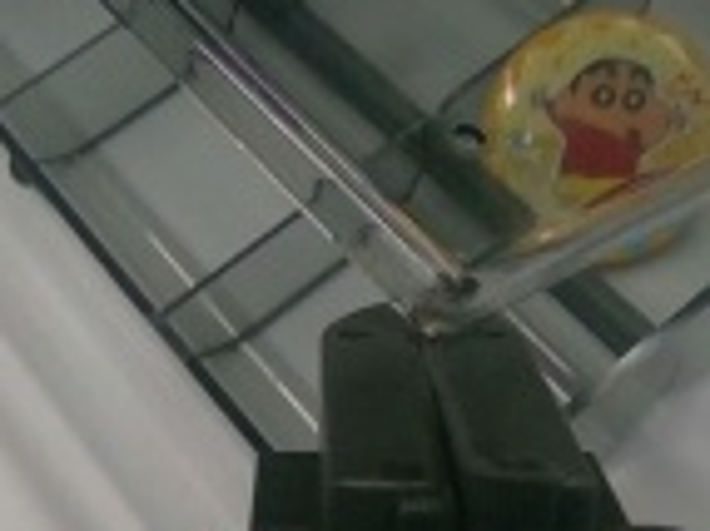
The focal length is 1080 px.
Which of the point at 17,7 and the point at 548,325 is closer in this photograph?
the point at 548,325

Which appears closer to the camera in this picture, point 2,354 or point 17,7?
point 2,354

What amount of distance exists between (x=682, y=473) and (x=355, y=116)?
93mm

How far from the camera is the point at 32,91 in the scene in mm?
236

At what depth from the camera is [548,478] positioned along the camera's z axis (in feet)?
0.25

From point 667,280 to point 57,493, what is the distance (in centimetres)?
11.8

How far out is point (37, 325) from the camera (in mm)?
209

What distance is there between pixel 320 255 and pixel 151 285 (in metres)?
0.03

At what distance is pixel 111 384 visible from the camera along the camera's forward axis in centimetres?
20.1

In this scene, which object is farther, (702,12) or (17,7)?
(17,7)

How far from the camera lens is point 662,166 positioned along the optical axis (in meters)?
0.19

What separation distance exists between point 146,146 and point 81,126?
16mm

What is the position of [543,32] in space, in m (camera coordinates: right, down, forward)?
(0.033, -0.041, 0.196)

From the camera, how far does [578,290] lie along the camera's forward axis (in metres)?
0.20

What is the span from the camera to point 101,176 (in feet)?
0.73

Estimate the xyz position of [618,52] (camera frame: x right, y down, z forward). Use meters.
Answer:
(0.046, -0.037, 0.193)

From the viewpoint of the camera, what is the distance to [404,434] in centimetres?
8.3

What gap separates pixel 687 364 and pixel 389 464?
113mm

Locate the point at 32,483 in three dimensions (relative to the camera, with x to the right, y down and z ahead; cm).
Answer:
(-5.9, 4.0, 19.2)

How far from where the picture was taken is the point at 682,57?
193 mm
